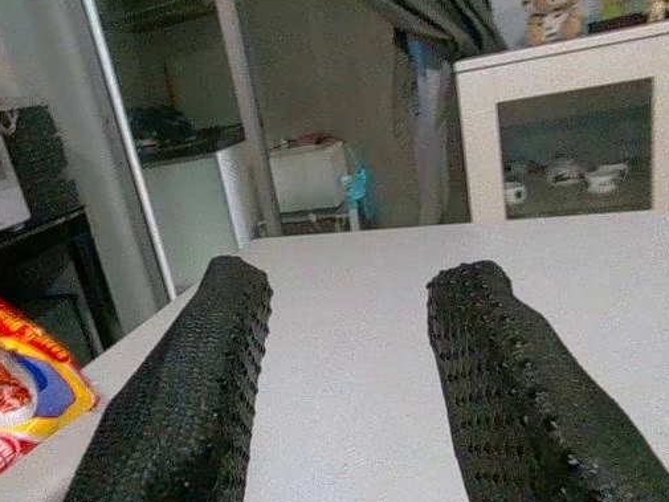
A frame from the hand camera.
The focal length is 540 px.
Give an estimate of the distance between the spot at [554, 342] and the spot at [533, 60]. (in cm) Return JSON.
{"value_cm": 88.8}

Please tell me the depth of the spot at [118, 137] as seen from the camera. (in cm) Return JSON.
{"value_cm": 143.9}

I need to know if the spot at [554, 342] is closer than 20 centimetres to the camera. Return JSON.
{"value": true}

Report the depth value at the spot at [562, 408]. (in cm) Return JSON.
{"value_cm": 6.3}

From the viewpoint of this shot, is the spot at [661, 0] under 200 centimetres away? Return JSON.
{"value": true}

